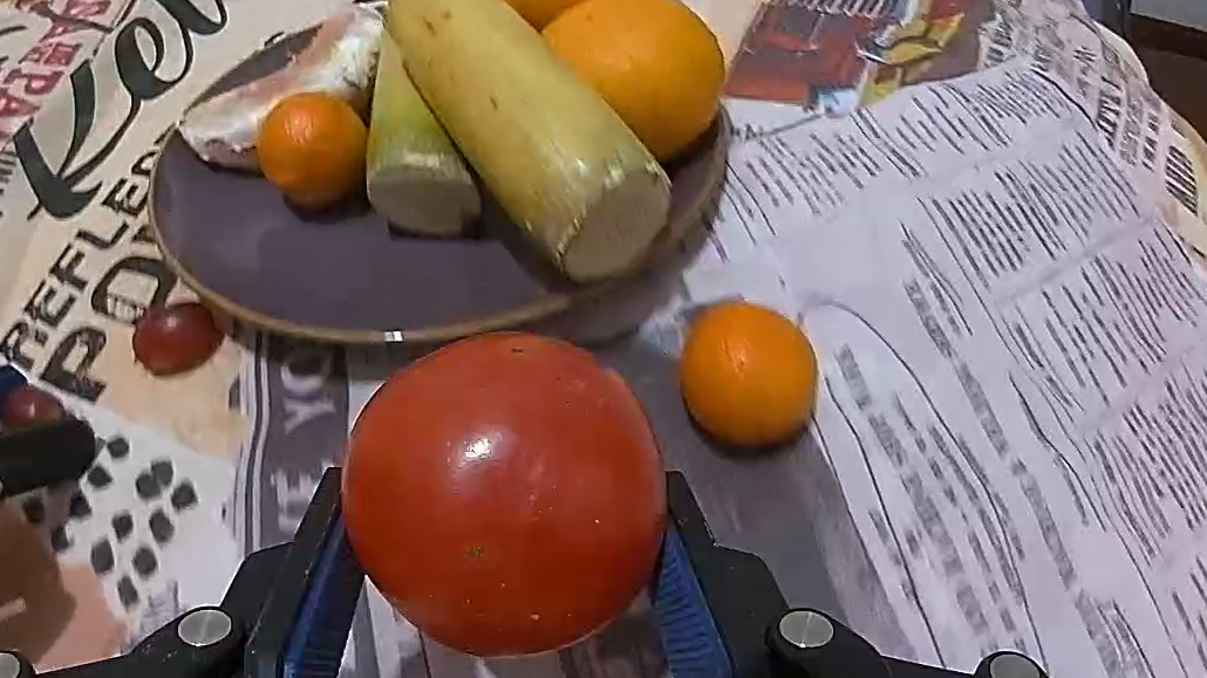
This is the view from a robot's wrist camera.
If the dark oval plate at pixel (333, 276) were pushed a little toward the left edge of the frame, would it get farther from the centre? Answer: yes
If the photo were rotated a quarter turn clockwise, would the dark oval plate at pixel (333, 276) end up nearer the top or bottom? Answer: top
Trimming a strip off just one side edge, which side, right or left, would you crop to cut out the small orange fruit at pixel (750, 367) but keep the red tomato at pixel (503, 472)? Answer: right
Applying a synthetic depth-of-field filter focused right near the lens, which would lose less detail, the small orange fruit at pixel (750, 367) or the red tomato at pixel (503, 472)? Answer: the red tomato
